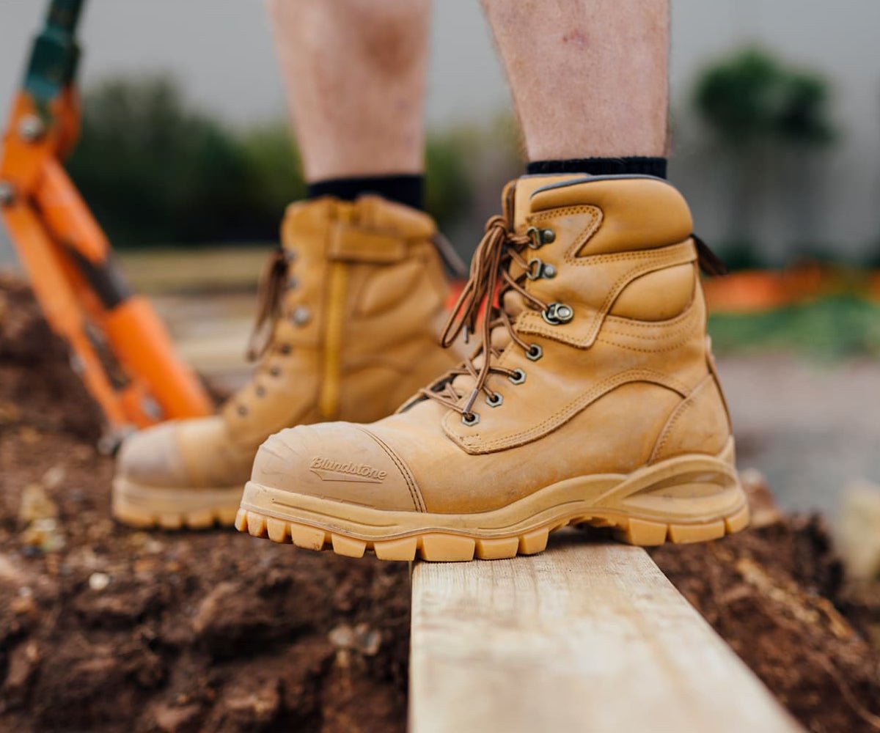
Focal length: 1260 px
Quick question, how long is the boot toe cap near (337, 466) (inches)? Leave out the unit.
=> 3.9
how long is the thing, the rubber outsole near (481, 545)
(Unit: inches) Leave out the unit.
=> 12.2
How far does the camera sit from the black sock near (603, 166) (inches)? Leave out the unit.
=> 31.8
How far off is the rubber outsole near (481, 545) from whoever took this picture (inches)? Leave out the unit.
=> 30.6
